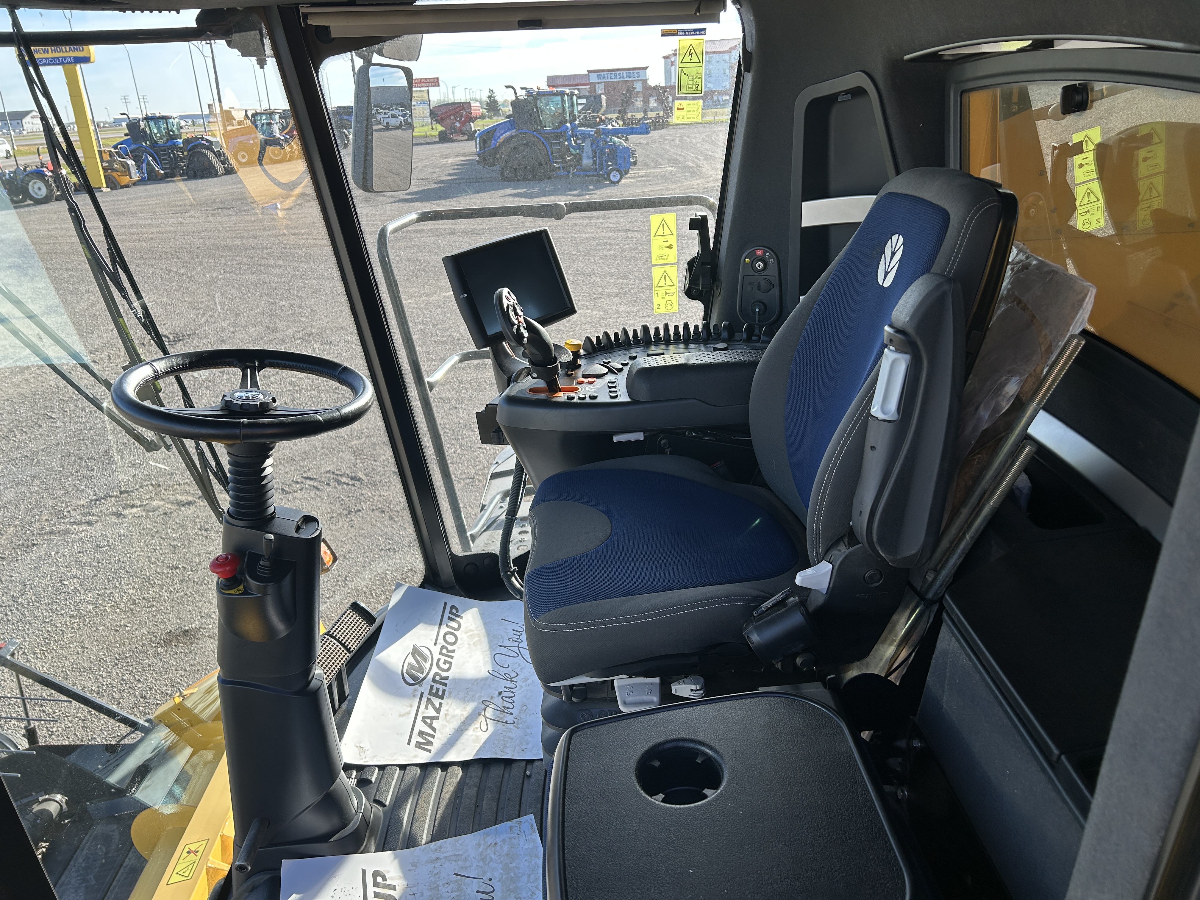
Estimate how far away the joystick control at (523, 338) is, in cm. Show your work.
Edges: (494, 295), (558, 375)
Physical size ≈ 20.1 cm
Apparent size = √((558 − 494)² + (375 − 295)²) = 102 px
Focal length ≈ 900 px
Depth = focal length × physical size / apparent size = 900 × 20.1 / 102 = 177.4 cm
